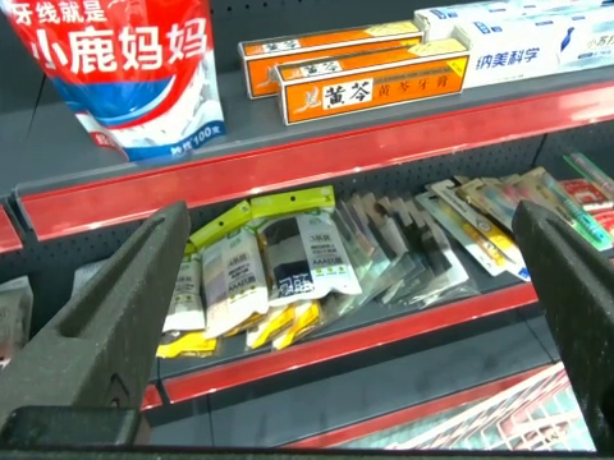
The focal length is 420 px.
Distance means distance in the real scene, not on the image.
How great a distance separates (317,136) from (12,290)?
674mm

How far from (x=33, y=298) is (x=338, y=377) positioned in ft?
2.14

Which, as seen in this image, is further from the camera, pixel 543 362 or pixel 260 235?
pixel 543 362

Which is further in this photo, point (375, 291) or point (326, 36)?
point (375, 291)

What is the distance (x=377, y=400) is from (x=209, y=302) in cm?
50.4

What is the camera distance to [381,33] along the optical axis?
0.42 m

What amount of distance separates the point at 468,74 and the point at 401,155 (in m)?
0.11

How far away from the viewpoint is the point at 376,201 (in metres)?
0.83

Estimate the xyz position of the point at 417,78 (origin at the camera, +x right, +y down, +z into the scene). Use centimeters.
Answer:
(10.5, -14.4, 39.7)

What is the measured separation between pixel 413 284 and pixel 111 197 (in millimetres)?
518

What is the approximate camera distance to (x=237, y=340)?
0.70 metres

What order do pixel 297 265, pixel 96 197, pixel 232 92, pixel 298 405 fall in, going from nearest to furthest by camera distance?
pixel 96 197 → pixel 232 92 → pixel 297 265 → pixel 298 405

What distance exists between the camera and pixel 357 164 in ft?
1.31

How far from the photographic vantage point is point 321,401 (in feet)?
3.19

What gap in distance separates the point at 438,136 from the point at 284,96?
154 mm

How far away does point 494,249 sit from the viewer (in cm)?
77.6

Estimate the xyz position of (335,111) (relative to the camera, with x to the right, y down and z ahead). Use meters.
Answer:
(0.027, -0.113, 0.400)

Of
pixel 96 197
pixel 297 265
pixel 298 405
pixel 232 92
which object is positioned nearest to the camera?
pixel 96 197

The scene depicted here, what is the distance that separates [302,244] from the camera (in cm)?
70.1

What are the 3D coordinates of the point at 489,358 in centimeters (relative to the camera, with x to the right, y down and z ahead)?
(45.1, 31.9, 103.5)

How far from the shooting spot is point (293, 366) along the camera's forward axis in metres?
0.71

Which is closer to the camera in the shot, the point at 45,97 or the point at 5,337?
the point at 45,97

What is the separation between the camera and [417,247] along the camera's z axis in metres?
0.75
